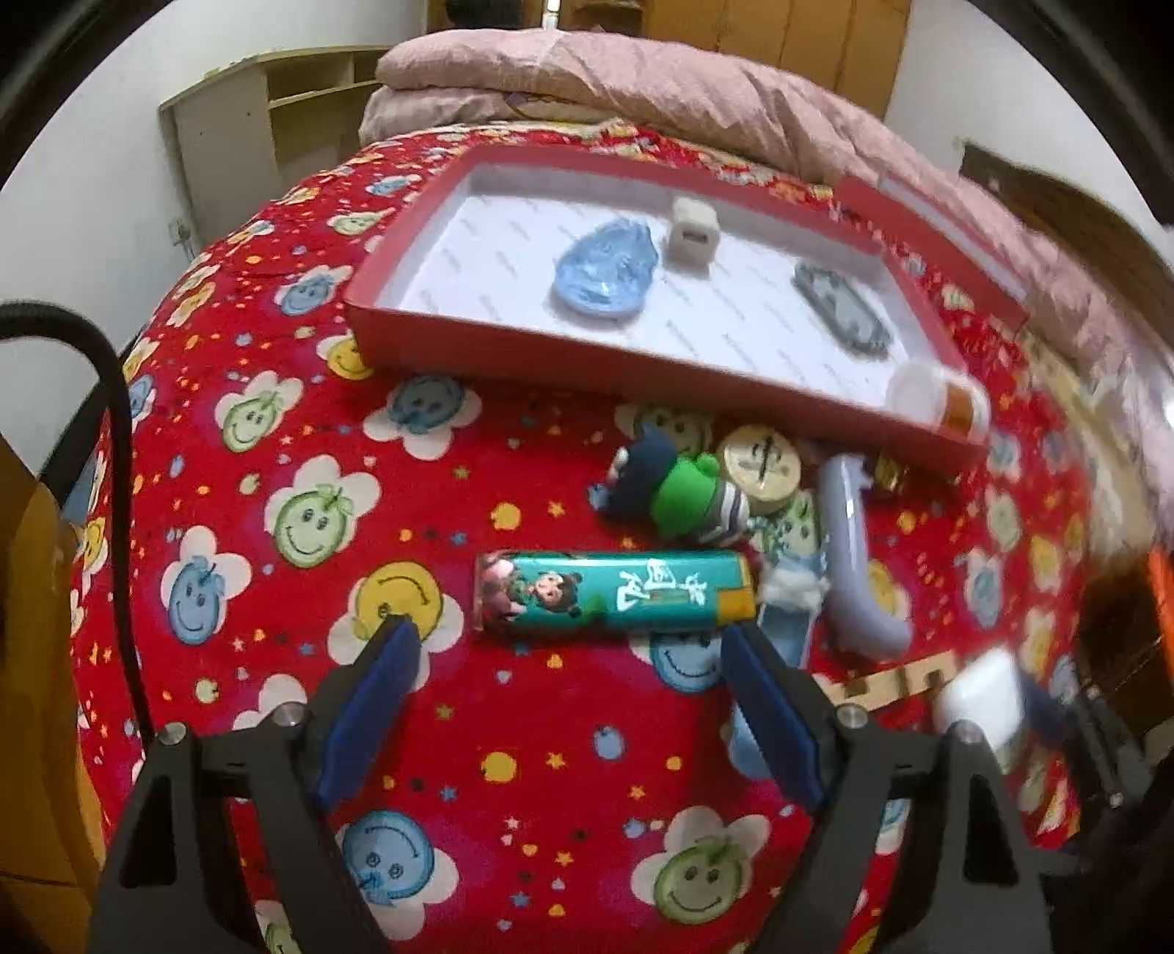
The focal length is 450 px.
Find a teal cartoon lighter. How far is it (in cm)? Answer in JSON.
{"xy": [614, 591], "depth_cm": 11.8}
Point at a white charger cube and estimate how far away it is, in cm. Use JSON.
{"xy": [691, 233], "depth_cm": 18.8}
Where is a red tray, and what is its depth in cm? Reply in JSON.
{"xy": [513, 346], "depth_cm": 13.4}
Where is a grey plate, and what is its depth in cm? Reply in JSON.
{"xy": [844, 309], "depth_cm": 20.1}
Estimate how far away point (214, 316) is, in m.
0.160
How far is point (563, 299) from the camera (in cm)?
17.6
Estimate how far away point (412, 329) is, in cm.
13.1
